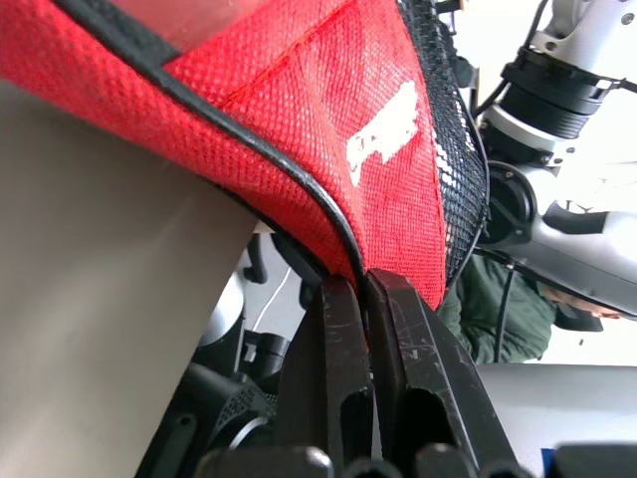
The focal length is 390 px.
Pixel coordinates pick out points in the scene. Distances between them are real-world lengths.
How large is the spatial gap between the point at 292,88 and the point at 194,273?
7.5cm

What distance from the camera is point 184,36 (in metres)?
0.07

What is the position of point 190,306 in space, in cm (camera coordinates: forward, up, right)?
(12.8, -2.1, -4.2)

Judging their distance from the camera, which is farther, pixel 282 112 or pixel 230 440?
pixel 230 440

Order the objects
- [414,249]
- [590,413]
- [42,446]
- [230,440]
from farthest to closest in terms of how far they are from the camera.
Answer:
[230,440] > [590,413] > [414,249] > [42,446]

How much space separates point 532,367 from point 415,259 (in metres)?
0.14

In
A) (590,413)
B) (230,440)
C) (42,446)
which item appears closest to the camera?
(42,446)

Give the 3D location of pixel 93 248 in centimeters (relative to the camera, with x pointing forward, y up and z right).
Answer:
(9.6, -0.2, -5.6)

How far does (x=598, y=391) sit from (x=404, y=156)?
0.551 feet

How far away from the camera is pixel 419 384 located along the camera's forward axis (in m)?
0.06

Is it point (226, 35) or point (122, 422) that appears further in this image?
point (122, 422)

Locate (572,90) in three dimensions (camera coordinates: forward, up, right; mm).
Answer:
(238, 93, 156)

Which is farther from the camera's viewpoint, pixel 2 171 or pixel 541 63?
pixel 541 63

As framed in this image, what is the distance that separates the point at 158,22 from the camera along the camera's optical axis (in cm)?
7.1

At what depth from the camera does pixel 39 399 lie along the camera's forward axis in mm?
87

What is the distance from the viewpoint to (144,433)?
11.3 cm

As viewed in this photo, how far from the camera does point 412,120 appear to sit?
12.9 cm

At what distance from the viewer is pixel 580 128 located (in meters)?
0.25

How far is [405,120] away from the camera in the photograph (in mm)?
126

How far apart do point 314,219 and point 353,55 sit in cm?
4.7

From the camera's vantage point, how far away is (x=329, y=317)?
0.07m

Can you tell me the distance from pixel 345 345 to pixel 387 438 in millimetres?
18
